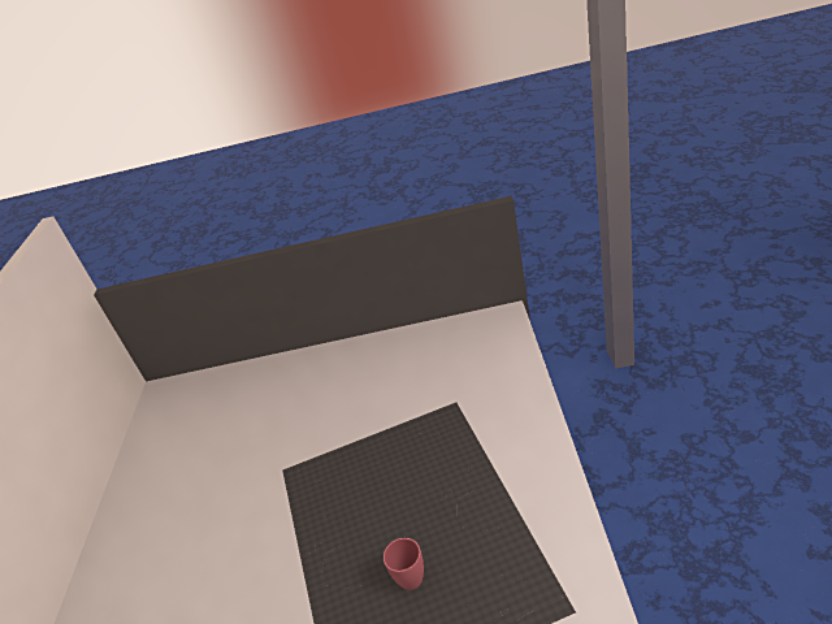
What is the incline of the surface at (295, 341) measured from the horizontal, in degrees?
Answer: 89°
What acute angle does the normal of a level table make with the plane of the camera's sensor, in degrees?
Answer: 35°
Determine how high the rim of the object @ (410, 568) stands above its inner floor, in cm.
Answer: 5 cm
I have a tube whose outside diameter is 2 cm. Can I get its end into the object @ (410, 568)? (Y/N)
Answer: Y
